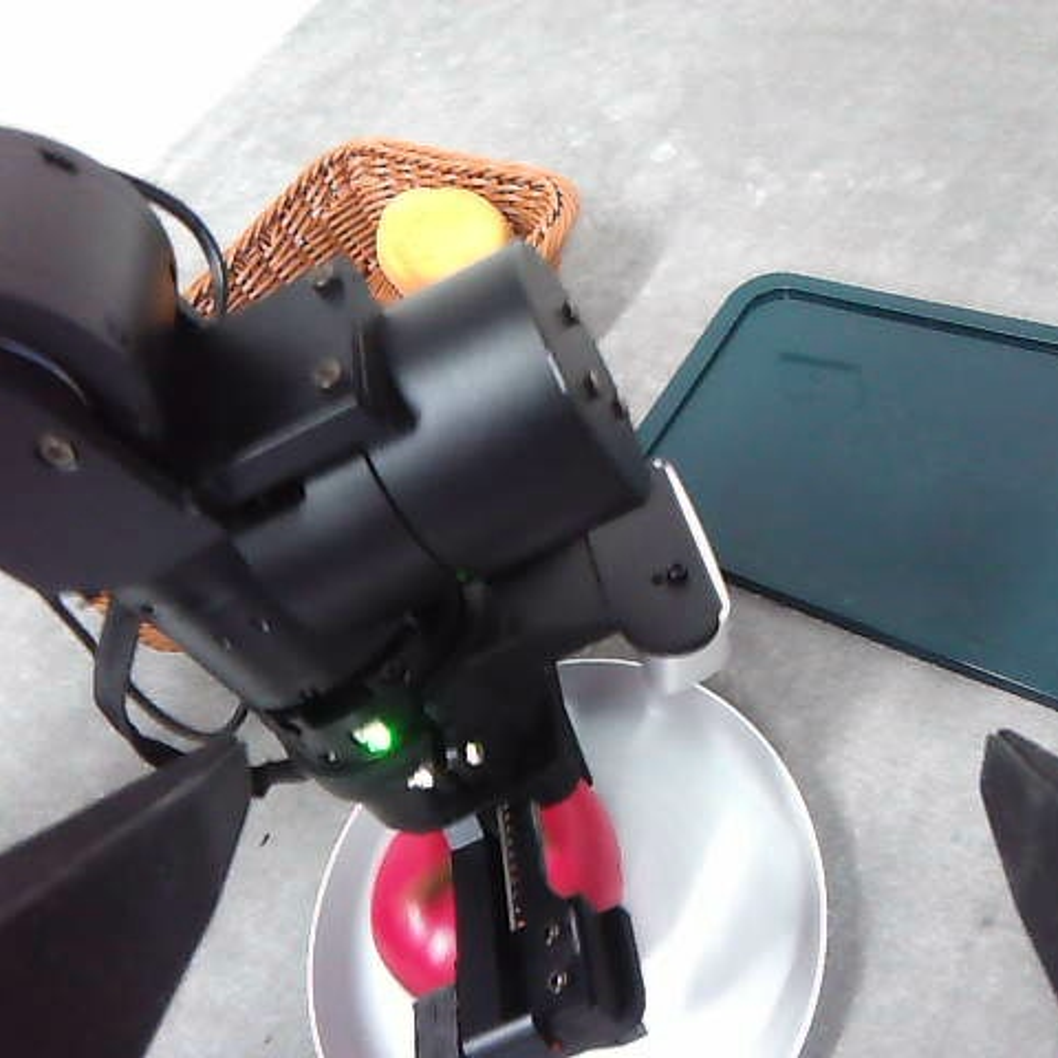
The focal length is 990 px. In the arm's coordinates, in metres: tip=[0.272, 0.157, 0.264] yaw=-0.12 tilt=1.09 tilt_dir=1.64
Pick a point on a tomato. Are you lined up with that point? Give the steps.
Tomato: pixel (422, 913)
Spot straight below the gripper: below the picture
Gap right in the picture: about -0.121 m
Gap up in the picture: about 0.046 m
Picture right, in the arm's axes = (cos(yaw), sin(yaw)) = (cos(-0.12), sin(-0.12)) = (0.993, -0.120)
Picture up, in the arm's axes = (-sin(yaw), cos(yaw)) = (0.120, 0.993)
Move = gap right * picture right + gap up * picture up = -0.121 * (0.993, -0.120) + 0.046 * (0.120, 0.993) = (-0.115, 0.060) m
Target = tip + move = (0.272, 0.157) + (-0.115, 0.060) = (0.157, 0.217) m
Length of the move = sqrt((-0.115)^2 + 0.060^2) = 0.130 m
Lined up (within 0.02 m)? 0.130 >= 0.02, so no
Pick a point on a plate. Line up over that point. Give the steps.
Plate: pixel (743, 862)
Spot straight below the gripper: below the picture
Gap right in the picture: about -0.033 m
Gap up in the picture: about 0.072 m
Picture right, in the arm's axes = (cos(yaw), sin(yaw)) = (cos(-0.12), sin(-0.12)) = (0.993, -0.120)
Picture up, in the arm's axes = (-sin(yaw), cos(yaw)) = (0.120, 0.993)
Move = gap right * picture right + gap up * picture up = -0.033 * (0.993, -0.120) + 0.072 * (0.120, 0.993) = (-0.024, 0.075) m
Target = tip + move = (0.272, 0.157) + (-0.024, 0.075) = (0.248, 0.232) m
Length of the move = sqrt((-0.024)^2 + 0.075^2) = 0.079 m
Lined up before moving (within 0.02 m)? 0.079 >= 0.02, so no
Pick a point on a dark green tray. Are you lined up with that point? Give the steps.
Dark green tray: pixel (992, 499)
Spot straight below the gripper: below the picture
Gap right in the picture: about 0.078 m
Gap up in the picture: about 0.201 m
Picture right, in the arm's axes = (cos(yaw), sin(yaw)) = (cos(-0.12), sin(-0.12)) = (0.993, -0.120)
Picture up, in the arm's axes = (-sin(yaw), cos(yaw)) = (0.120, 0.993)
Move = gap right * picture right + gap up * picture up = 0.078 * (0.993, -0.120) + 0.201 * (0.120, 0.993) = (0.102, 0.190) m
Target = tip + move = (0.272, 0.157) + (0.102, 0.190) = (0.374, 0.347) m
Length of the move = sqrt(0.102^2 + 0.190^2) = 0.216 m
Lined up (within 0.02 m)? 0.216 >= 0.02, so no
